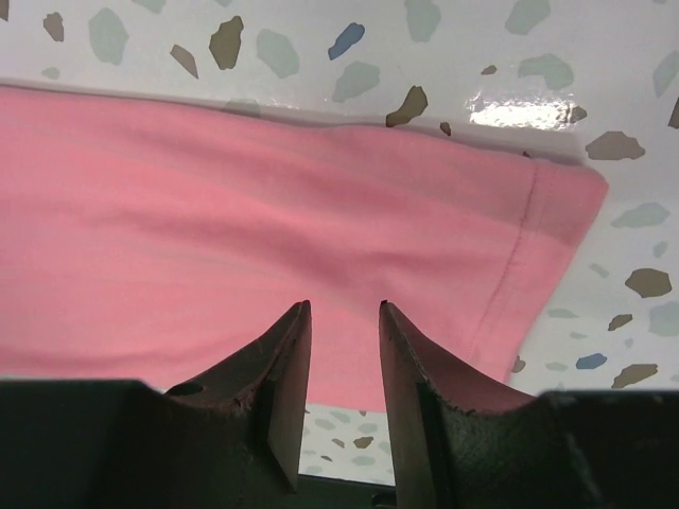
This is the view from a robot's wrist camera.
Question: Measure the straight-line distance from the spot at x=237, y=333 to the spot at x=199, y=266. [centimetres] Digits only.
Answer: 5.3

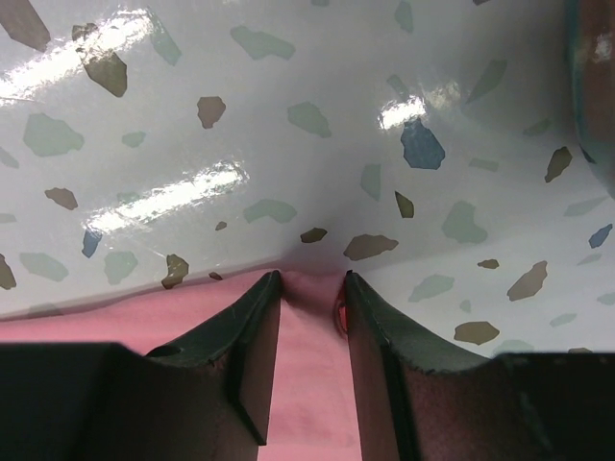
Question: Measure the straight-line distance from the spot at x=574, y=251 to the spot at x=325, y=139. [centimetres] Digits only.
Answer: 11.1

